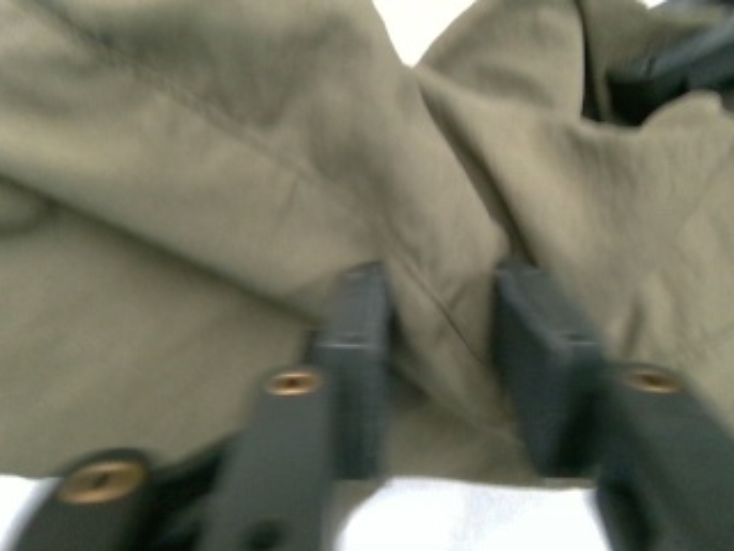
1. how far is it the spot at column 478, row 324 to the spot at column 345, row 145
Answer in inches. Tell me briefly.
Somewhere around 2.0 in.
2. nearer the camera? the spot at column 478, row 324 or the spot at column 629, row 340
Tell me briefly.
That's the spot at column 478, row 324.
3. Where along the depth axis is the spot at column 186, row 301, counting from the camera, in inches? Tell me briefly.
Depth: 5.4 in.
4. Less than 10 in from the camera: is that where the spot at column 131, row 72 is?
Yep
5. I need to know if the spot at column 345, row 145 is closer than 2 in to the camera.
Nope
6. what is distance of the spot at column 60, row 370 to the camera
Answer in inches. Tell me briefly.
Somewhere near 5.2 in.
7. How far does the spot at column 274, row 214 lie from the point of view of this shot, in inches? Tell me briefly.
4.8 in.
